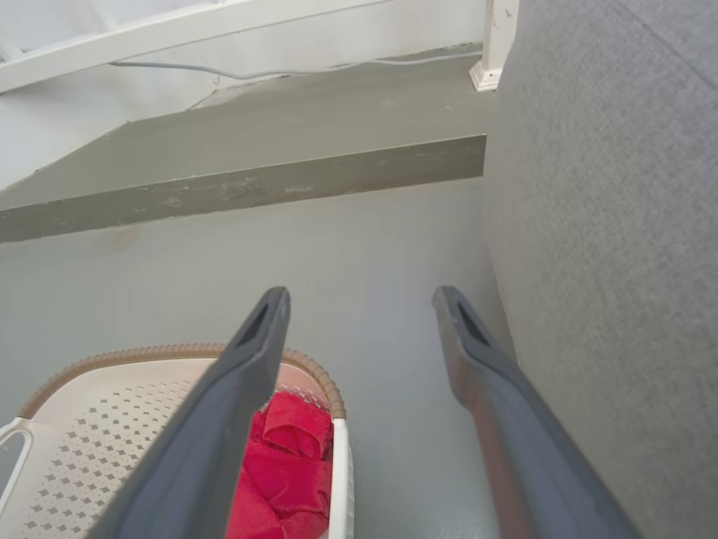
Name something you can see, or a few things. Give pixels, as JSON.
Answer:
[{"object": "thin cable", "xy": [229, 74]}]

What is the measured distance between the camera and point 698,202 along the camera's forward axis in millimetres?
121

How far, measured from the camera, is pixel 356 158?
55.5 cm

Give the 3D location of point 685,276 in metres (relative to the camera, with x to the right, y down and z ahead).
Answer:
(0.107, 0.002, 0.119)

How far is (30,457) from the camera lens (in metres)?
0.290

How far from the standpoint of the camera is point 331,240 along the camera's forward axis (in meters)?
0.544

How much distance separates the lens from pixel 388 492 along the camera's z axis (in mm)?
341

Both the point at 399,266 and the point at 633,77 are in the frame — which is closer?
the point at 633,77

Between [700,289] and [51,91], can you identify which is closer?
[700,289]

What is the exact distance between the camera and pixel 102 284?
22.61 inches

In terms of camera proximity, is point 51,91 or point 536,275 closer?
point 536,275

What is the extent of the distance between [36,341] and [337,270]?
0.471 meters

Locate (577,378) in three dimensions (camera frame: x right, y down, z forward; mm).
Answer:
(102, 51, 171)

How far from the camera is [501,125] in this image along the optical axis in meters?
0.273

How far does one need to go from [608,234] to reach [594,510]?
0.131 m

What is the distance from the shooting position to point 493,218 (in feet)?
0.987

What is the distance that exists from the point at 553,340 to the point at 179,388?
1.075ft

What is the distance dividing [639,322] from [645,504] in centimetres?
6.3
